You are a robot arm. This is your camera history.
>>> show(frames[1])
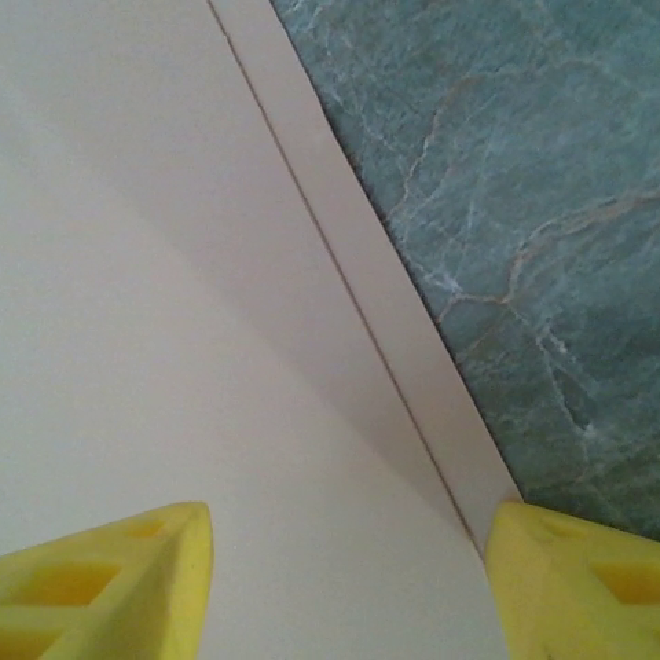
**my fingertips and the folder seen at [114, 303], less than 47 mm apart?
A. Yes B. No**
B. No

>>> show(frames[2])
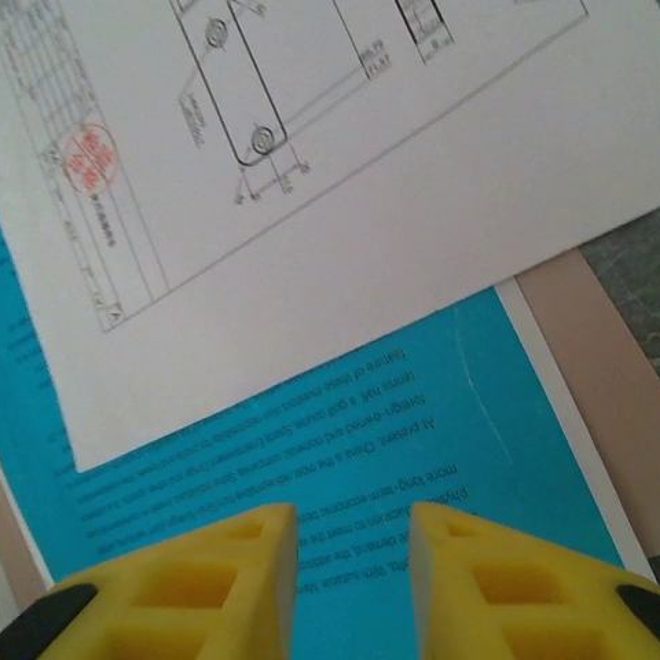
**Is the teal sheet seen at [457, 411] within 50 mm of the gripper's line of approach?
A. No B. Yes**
B. Yes

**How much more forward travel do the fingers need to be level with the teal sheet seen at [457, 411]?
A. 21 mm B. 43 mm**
B. 43 mm

